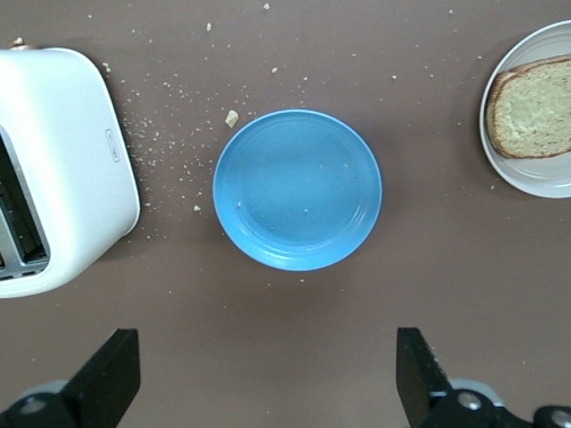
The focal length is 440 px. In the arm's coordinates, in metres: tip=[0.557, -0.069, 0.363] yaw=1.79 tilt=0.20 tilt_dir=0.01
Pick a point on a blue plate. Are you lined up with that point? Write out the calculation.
Blue plate: at (297, 178)
Spot straight below the gripper: (300, 138)
Gap right in the image: about -0.005 m
Gap up in the image: about -0.050 m
Image right, in the arm's axes = (cos(yaw), sin(yaw)) = (cos(1.79), sin(1.79)) = (-0.217, 0.976)
Image up, in the arm's axes = (-sin(yaw), cos(yaw)) = (-0.976, -0.217)
Move = gap right * image right + gap up * image up = -0.005 * (-0.217, 0.976) + (-0.050) * (-0.976, -0.217) = (0.050, 0.006) m
New position = tip + move = (0.557, -0.069) + (0.050, 0.006) = (0.607, -0.063) m
Length of the move = sqrt(0.050^2 + 0.006^2) = 0.050 m
Lined up (within 0.02 m)? 0.050 >= 0.02, so no
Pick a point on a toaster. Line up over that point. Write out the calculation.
Toaster: at (28, 119)
Spot straight below the gripper: (300, 138)
Gap right in the image: about -0.222 m
Gap up in the image: about 0.051 m
Image right, in the arm's axes = (cos(yaw), sin(yaw)) = (cos(1.79), sin(1.79)) = (-0.217, 0.976)
Image up, in the arm's axes = (-sin(yaw), cos(yaw)) = (-0.976, -0.217)
Move = gap right * image right + gap up * image up = -0.222 * (-0.217, 0.976) + 0.051 * (-0.976, -0.217) = (-0.002, -0.228) m
New position = tip + move = (0.557, -0.069) + (-0.002, -0.228) = (0.555, -0.297) m
Length of the move = sqrt((-0.002)^2 + (-0.228)^2) = 0.228 m
Lined up before moving (within 0.02 m)? 0.228 >= 0.02, so no
